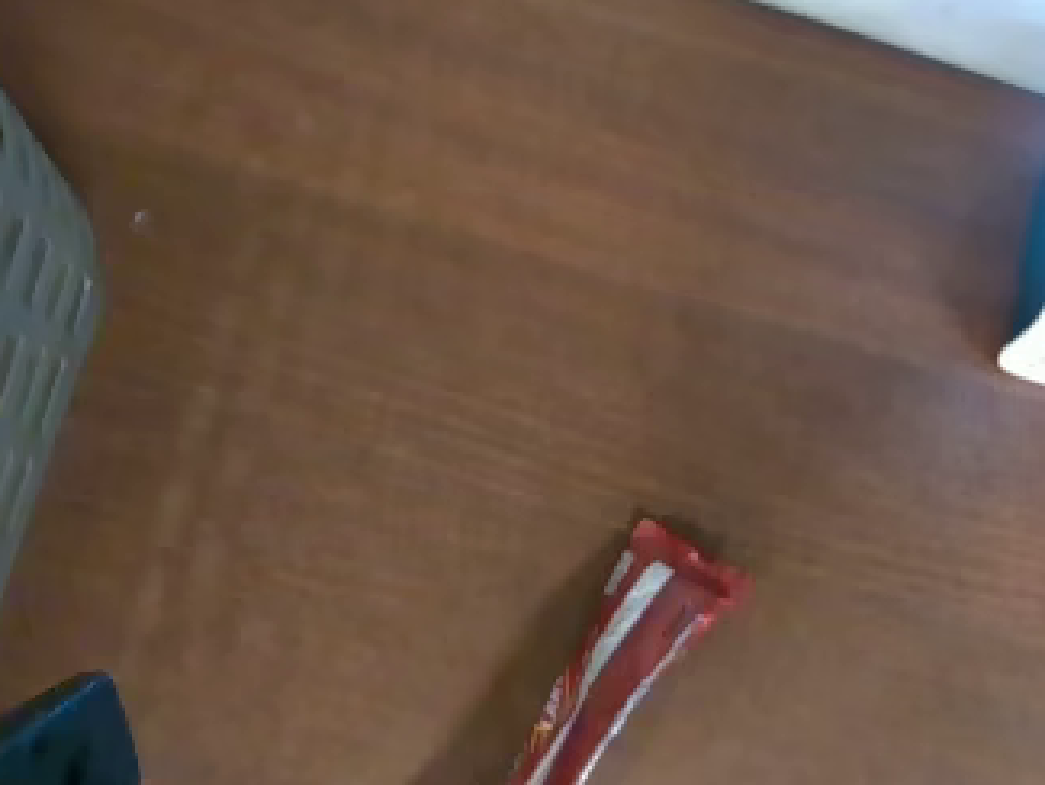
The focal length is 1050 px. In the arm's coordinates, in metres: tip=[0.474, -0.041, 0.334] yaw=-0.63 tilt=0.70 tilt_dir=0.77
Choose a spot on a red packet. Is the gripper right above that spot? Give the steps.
Red packet: pixel (670, 590)
Where the gripper would land: (530, 630)
Gap right in the image ≈ 0.058 m
Gap up in the image ≈ 0.017 m
Image right, in the arm's axes = (cos(yaw), sin(yaw)) = (cos(-0.63), sin(-0.63)) = (0.808, -0.589)
Image up, in the arm's axes = (-sin(yaw), cos(yaw)) = (0.589, 0.808)
Move = gap right * image right + gap up * image up = 0.058 * (0.808, -0.589) + 0.017 * (0.589, 0.808) = (0.057, -0.020) m
Target = tip + move = (0.474, -0.041) + (0.057, -0.020) = (0.531, -0.061) m
Distance to move = sqrt(0.057^2 + (-0.020)^2) = 0.060 m
Lined up (within 0.02 m)? 0.060 >= 0.02, so no
